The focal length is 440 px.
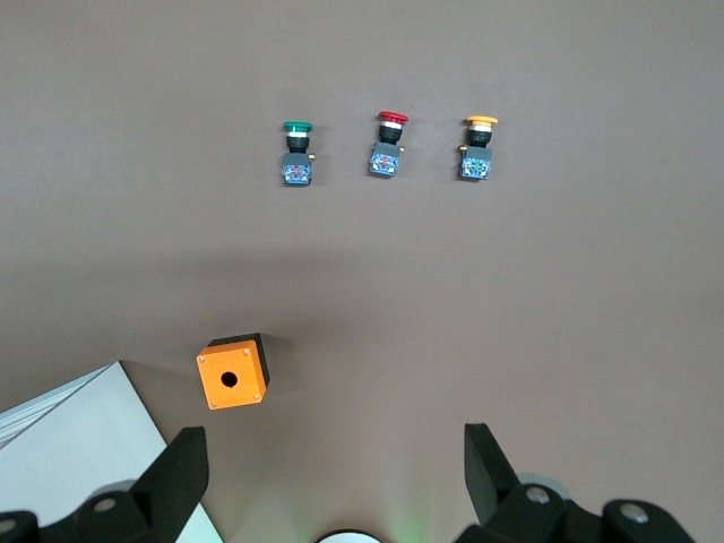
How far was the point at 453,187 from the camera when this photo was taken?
1.913 ft

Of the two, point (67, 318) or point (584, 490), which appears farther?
point (584, 490)

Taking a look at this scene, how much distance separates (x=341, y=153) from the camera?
573 mm

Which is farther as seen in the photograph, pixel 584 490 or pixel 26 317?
pixel 584 490

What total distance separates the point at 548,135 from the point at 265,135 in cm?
36.9

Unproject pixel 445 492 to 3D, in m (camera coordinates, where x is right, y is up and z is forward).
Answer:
(0.125, -0.342, 0.679)

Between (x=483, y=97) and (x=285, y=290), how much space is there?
365mm

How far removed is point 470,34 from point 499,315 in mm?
371

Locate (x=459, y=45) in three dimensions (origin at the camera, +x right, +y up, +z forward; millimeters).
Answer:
(120, 286, 547)

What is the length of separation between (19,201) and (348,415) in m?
0.539

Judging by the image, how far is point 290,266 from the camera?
603 mm

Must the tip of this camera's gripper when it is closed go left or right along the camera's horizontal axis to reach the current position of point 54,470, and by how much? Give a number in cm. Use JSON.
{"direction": "left", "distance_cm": 31.3}

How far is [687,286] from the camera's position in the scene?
0.614m

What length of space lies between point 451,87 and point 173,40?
354 millimetres

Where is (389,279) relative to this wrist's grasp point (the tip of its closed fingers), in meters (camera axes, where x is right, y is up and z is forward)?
(0.045, 0.050, 0.444)

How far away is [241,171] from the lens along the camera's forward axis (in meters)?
0.576

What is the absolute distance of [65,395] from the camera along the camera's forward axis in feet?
1.821

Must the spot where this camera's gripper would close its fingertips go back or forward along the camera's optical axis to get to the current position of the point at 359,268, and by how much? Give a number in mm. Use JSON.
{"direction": "forward", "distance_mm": 441}

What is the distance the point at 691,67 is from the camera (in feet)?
1.820

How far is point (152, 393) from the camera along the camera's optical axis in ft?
2.088

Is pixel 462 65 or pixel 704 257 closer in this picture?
pixel 462 65

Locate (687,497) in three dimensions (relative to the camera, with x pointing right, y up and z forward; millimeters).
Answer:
(507, -352, 682)

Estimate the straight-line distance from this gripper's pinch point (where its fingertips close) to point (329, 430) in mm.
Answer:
522

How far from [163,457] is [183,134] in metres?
0.527

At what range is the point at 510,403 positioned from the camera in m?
0.648

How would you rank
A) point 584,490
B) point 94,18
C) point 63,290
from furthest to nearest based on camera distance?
point 584,490 → point 63,290 → point 94,18

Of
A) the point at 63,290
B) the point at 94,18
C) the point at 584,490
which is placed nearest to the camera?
the point at 94,18
